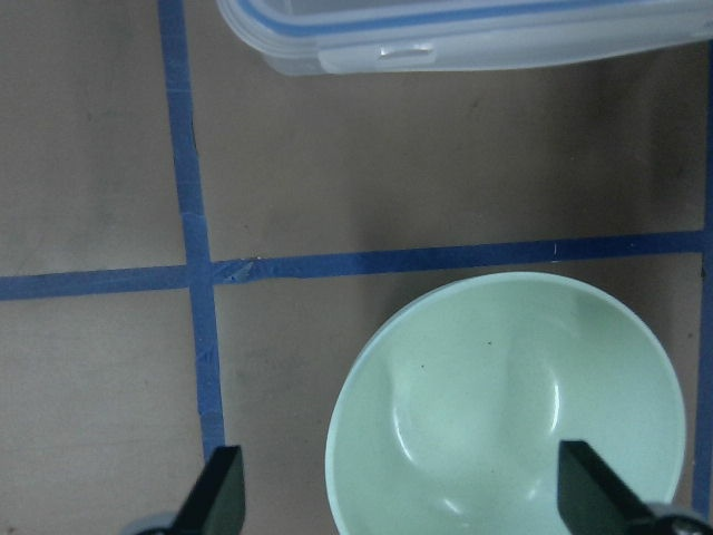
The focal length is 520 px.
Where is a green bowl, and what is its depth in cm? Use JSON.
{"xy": [498, 367], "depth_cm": 23.6}
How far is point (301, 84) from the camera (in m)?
0.216
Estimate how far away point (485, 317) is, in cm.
22.9
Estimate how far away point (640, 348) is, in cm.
19.5
